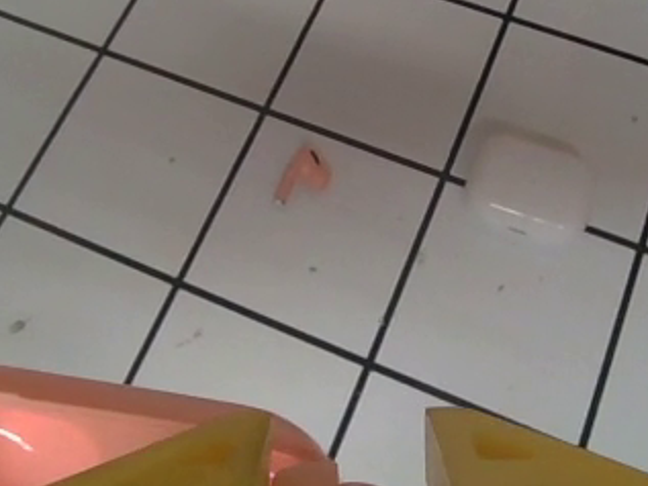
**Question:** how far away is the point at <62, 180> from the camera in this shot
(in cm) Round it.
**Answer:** 42 centimeters

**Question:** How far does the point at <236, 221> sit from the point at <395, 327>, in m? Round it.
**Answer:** 0.09 meters

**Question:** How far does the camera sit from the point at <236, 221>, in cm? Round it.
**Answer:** 40 centimeters

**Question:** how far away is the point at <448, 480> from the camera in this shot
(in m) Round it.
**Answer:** 0.08 meters

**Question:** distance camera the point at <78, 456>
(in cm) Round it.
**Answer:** 10 centimeters

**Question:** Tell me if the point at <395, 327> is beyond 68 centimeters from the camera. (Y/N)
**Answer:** N

